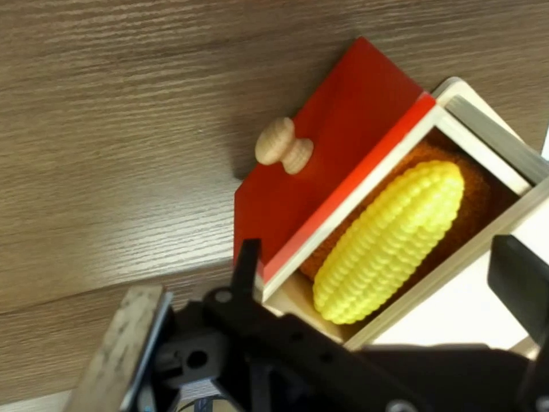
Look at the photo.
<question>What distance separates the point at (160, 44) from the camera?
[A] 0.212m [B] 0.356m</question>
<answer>A</answer>
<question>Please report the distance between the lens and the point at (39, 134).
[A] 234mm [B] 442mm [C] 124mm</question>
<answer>A</answer>
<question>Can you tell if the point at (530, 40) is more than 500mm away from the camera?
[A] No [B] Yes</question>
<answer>A</answer>
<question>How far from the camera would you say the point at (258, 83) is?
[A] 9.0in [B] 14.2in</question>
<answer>A</answer>
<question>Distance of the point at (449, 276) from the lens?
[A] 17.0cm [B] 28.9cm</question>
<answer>A</answer>
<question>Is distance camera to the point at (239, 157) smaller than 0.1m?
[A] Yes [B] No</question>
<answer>B</answer>
